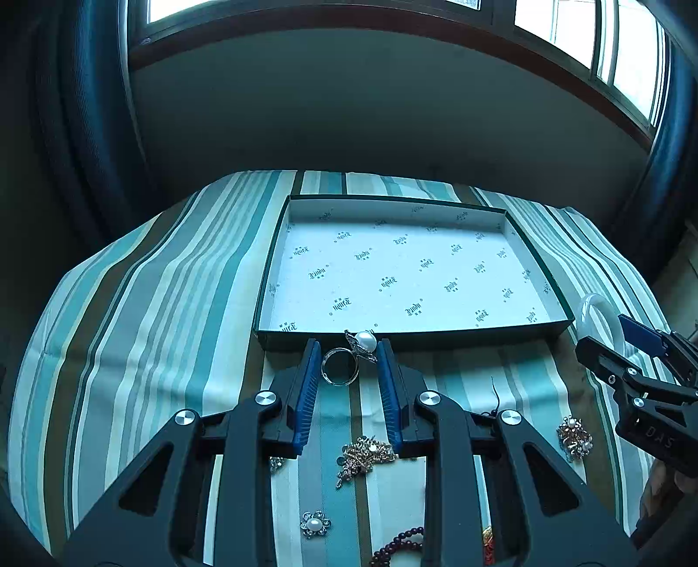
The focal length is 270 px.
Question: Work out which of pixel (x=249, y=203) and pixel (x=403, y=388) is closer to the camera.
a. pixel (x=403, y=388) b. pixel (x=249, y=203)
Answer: a

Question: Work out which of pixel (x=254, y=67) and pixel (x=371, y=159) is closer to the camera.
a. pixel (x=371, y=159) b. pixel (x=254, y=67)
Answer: b

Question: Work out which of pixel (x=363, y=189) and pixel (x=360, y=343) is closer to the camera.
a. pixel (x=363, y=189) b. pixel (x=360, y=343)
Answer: b

